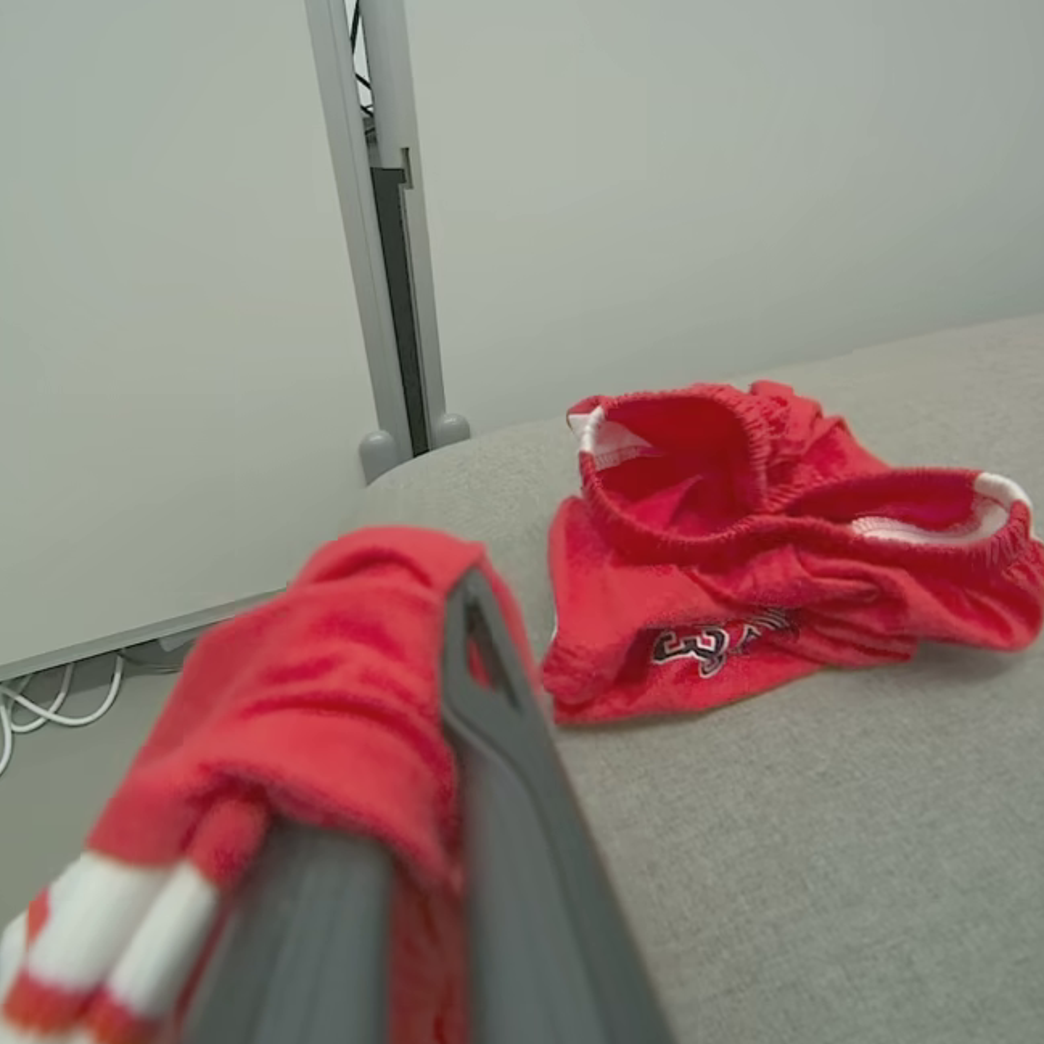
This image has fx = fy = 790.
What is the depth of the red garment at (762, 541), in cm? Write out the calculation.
True span ≈ 17.4 cm
Opposite edges: (551, 564), (1031, 512)
Span in pixels = sqrt((1031 - 551)^2 + (564 - 512)^2) = 483 px
Depth = focal length * true span / span in pixels = 790 * 17.4 / 483 = 28.5 cm
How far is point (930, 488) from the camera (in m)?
0.31
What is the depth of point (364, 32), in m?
0.63
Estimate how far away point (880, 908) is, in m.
0.24
